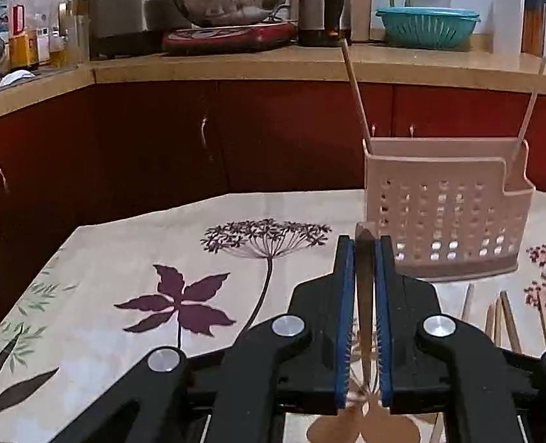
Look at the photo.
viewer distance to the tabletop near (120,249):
51.2 centimetres
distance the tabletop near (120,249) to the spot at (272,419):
49.3 centimetres
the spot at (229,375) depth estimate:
7.3 centimetres
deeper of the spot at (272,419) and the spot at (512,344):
the spot at (512,344)
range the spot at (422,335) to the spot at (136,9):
113.5 centimetres
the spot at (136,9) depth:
95.0 centimetres
